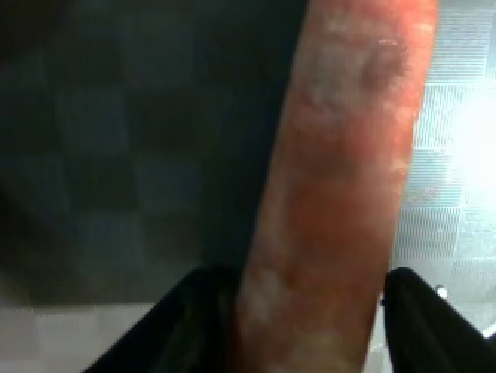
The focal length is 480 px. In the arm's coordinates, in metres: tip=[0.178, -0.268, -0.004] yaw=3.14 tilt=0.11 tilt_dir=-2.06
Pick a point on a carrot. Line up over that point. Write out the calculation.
Carrot: pixel (317, 263)
Spot straight below the gripper: (290, 293)
Offset right in the image ≈ 0.004 m
Offset up in the image ≈ 0.020 m
Image right, in the arm's axes = (cos(yaw), sin(yaw)) = (cos(3.14), sin(3.14)) = (-1.000, 0.002)
Image up, in the arm's axes = (-sin(yaw), cos(yaw)) = (-0.002, -1.000)
Move = offset right × image right + offset up × image up = 0.004 × (-1.000, 0.002) + 0.020 × (-0.002, -1.000) = (-0.004, -0.020) m
New position = tip + move = (0.178, -0.268) + (-0.004, -0.020) = (0.174, -0.288) m
Length of the move = √((-0.004)² + (-0.020)²) = 0.02040 m
Lined up before the move (within 0.02 m)? 0.02040 ≥ 0.02, so no
